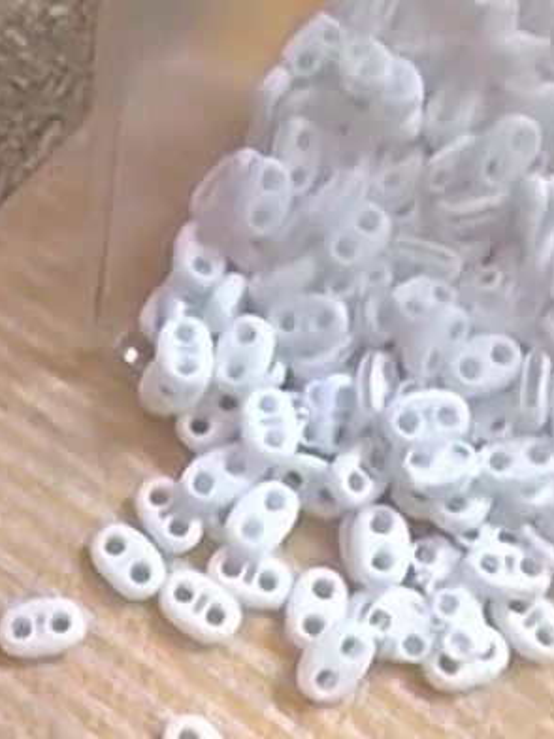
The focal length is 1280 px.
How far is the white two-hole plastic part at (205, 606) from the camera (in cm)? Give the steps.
Opposite edges: (164, 582), (235, 633)
True size ~ 2.3 cm
Apparent size = sqrt((235 - 164)**2 + (633 - 582)**2) = 87 px
Distance = focal length * true size / apparent size = 1280 * 2.3 / 87 = 33.8 cm
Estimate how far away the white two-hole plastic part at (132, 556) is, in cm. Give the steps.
Opposite edges: (96, 532), (156, 592)
True size ~ 2.3 cm
Apparent size = sqrt((156 - 96)**2 + (592 - 532)**2) = 85 px
Distance = focal length * true size / apparent size = 1280 * 2.3 / 85 = 34.6 cm
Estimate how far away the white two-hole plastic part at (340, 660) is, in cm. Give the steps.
Opposite edges: (361, 622), (308, 699)
True size ~ 2.4 cm
Apparent size = sqrt((361 - 308)**2 + (699 - 622)**2) = 93 px
Distance = focal length * true size / apparent size = 1280 * 2.4 / 93 = 33.0 cm
